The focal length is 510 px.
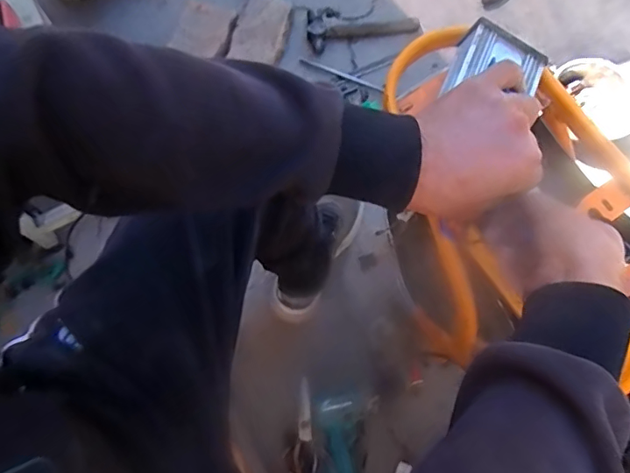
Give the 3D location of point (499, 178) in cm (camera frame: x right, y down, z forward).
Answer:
(12.3, -3.9, 33.1)

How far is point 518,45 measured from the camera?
42.4 centimetres

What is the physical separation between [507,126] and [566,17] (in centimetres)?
103.7

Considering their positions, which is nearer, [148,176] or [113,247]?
[148,176]

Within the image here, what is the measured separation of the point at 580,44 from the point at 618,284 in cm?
104.1

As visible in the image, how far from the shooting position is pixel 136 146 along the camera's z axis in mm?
289

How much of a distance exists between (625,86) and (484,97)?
92.5cm

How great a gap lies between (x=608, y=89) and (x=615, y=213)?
2.513 ft

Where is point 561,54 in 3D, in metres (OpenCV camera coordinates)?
(0.548, -0.404, 1.100)

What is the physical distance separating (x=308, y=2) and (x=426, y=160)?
1.01 m

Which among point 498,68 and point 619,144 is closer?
point 498,68

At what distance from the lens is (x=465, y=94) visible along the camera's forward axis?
340 mm

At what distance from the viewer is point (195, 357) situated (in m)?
0.51

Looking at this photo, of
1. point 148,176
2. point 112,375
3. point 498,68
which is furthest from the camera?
point 112,375

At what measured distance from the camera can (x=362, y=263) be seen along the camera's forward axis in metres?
0.93

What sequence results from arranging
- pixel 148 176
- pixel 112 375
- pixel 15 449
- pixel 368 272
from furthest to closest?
pixel 368 272 > pixel 112 375 > pixel 148 176 > pixel 15 449

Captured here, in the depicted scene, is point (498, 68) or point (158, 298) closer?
point (498, 68)

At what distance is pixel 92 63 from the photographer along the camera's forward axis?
261 mm

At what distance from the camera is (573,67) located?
100.5 cm

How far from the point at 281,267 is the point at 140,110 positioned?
1.652 ft

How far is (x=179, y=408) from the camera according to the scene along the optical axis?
501 mm

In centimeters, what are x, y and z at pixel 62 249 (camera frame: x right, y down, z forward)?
(-47.0, 2.4, 97.7)

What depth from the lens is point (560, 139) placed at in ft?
1.55
